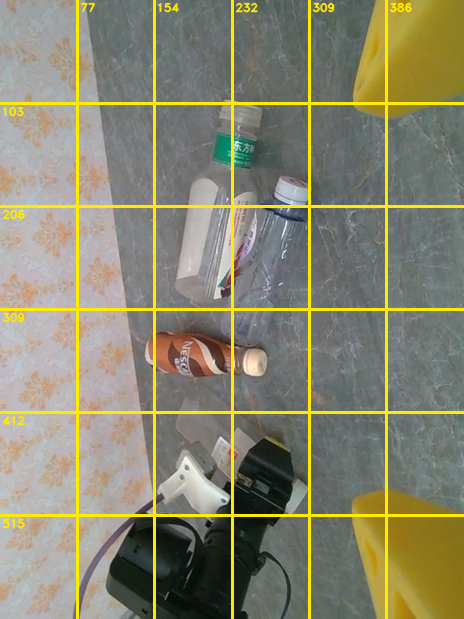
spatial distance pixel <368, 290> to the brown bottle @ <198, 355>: 0.218 metres
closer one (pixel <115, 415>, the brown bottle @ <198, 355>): The brown bottle @ <198, 355>
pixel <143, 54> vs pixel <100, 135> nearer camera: Pixel <143, 54>
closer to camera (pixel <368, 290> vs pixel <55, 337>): Pixel <368, 290>
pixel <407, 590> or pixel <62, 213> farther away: Pixel <62, 213>
